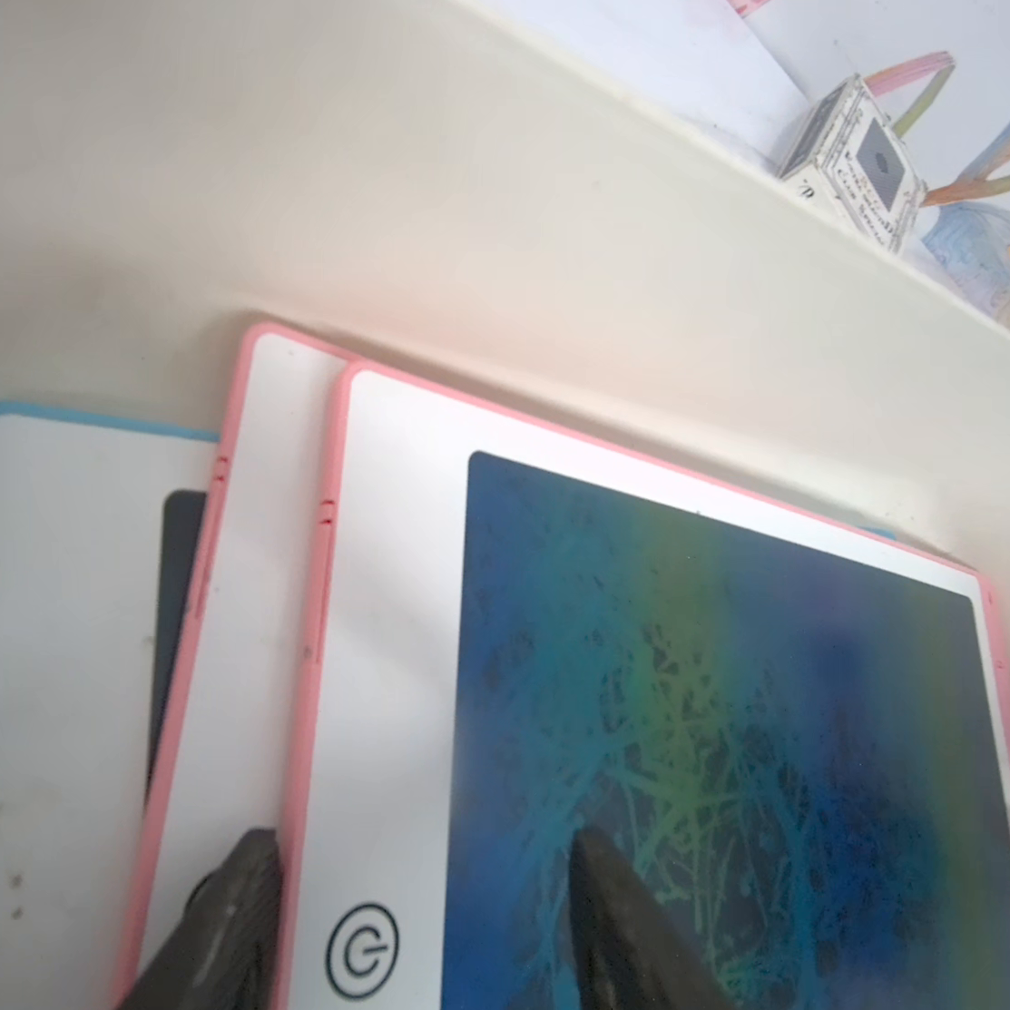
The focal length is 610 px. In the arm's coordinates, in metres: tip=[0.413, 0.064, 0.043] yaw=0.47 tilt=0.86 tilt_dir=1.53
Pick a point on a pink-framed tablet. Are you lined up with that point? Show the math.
Pink-framed tablet: at (230, 691)
Spot straight below the gripper: (414, 857)
Error right in the picture ≈ -0.030 m
Error up in the picture ≈ 0.025 m
Picture right, in the arm's axes = (cos(yaw), sin(yaw)) = (cos(0.47), sin(0.47)) = (0.892, 0.453)
Picture up, in the arm's axes = (-sin(yaw), cos(yaw)) = (-0.453, 0.892)
Move = error right × picture right + error up × picture up = -0.030 × (0.892, 0.453) + 0.025 × (-0.453, 0.892) = (-0.038, 0.009) m
Target = tip + move = (0.413, 0.064) + (-0.038, 0.009) = (0.375, 0.073) m
Distance to move = √((-0.038)² + 0.009²) = 0.039 m
Lined up (within 0.02 m)? 0.039 ≥ 0.02, so no
